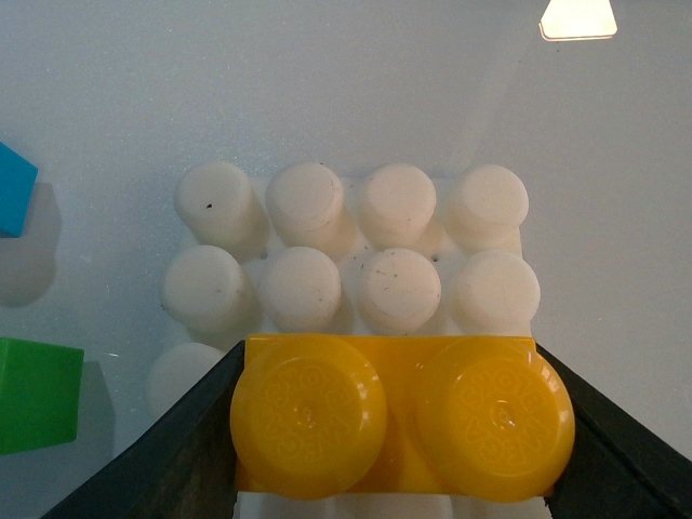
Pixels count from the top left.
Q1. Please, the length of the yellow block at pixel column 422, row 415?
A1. 2.2in.

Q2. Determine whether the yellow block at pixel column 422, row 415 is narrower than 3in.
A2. Yes.

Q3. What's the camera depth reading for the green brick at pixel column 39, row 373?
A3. 5.0in.

